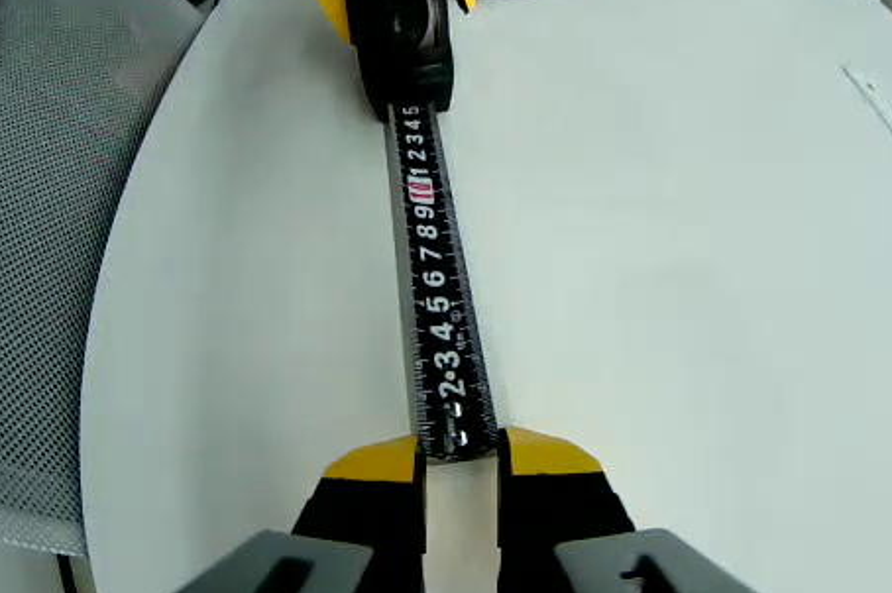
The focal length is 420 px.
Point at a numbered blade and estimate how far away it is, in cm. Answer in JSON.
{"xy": [443, 334], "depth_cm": 13.3}
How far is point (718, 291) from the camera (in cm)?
14.6
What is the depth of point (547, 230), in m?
0.16
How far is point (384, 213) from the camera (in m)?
0.17
